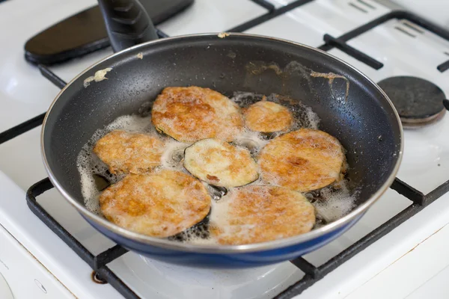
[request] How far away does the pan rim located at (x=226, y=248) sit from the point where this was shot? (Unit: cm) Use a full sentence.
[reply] From where the picture was taken, the pan rim located at (x=226, y=248) is about 55.1 cm away.
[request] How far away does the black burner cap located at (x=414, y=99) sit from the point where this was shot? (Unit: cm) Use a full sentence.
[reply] From where the picture was taken, the black burner cap located at (x=414, y=99) is about 77.7 cm away.
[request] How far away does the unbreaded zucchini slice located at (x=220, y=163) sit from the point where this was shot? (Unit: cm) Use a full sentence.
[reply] From where the picture was taken, the unbreaded zucchini slice located at (x=220, y=163) is about 68.2 cm away.
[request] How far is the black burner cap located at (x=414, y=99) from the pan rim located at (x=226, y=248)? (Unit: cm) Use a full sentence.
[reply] The distance from the black burner cap located at (x=414, y=99) to the pan rim located at (x=226, y=248) is 30.3 cm.
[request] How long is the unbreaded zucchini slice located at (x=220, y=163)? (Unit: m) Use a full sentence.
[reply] The physical length of the unbreaded zucchini slice located at (x=220, y=163) comes to roughly 0.060 m.
